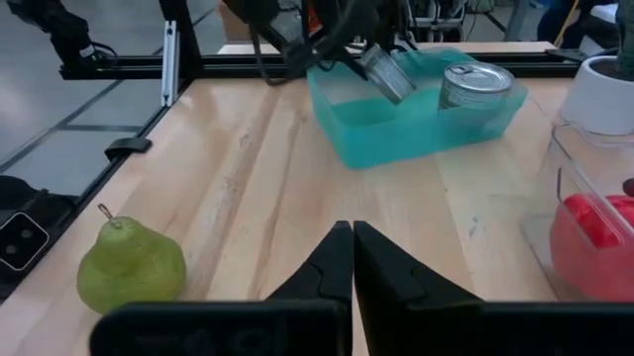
| pixel 164,41/pixel 233,171 closer to camera | pixel 233,171 |
| camera depth of the pear @ 131,266 (cm) | 23.6 |
| the table @ 238,169 camera range (cm) | 41.5 |
| pixel 592,198 depth (from camera) (cm) | 22.3 |
| pixel 526,101 vs pixel 347,194 nearer | pixel 347,194 |
| the teal bin @ 416,125 distance from lens (cm) | 38.4 |
| proximity winner pixel 338,100 vs pixel 501,148 | pixel 501,148 |
